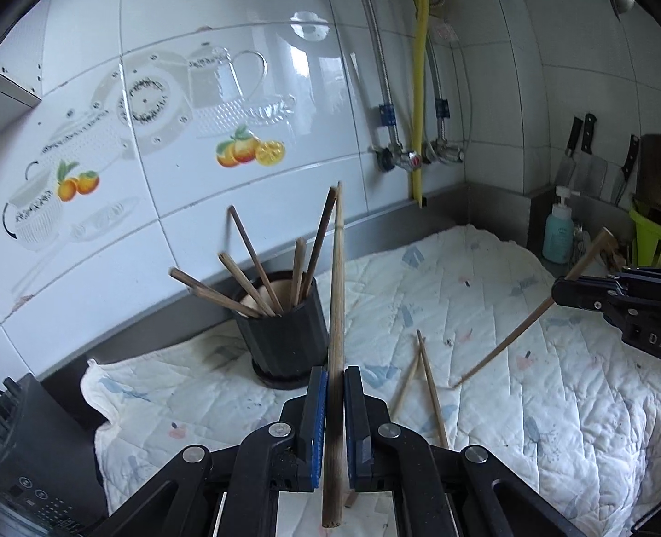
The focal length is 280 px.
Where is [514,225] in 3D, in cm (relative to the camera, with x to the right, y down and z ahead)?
(41.9, -11.0, 54.6)

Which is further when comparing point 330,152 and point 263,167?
point 330,152

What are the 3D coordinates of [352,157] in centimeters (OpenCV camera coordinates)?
(3.6, -19.0, 45.6)

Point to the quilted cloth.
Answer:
[521, 418]

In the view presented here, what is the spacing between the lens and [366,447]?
2.64 inches

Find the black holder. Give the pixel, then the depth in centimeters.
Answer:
(287, 331), 29.3 centimeters

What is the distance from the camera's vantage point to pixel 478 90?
0.49 metres

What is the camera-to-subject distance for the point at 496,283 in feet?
1.42

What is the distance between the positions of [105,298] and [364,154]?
0.47 meters

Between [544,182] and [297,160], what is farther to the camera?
[544,182]

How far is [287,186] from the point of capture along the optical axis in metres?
0.41

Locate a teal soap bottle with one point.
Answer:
[558, 239]

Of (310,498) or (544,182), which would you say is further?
(544,182)

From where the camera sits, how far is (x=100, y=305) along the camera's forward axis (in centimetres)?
29.9

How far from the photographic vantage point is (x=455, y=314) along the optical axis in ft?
1.28

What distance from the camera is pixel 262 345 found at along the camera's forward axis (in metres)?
0.30

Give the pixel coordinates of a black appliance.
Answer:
(24,441)

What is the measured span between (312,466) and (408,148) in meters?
0.56

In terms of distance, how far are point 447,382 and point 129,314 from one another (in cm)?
43.4

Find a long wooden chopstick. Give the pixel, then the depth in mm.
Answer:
(336, 280), 163 mm

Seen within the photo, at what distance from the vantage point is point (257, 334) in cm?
29.4

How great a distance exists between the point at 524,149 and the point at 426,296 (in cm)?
40.8

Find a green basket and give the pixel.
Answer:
(659, 243)
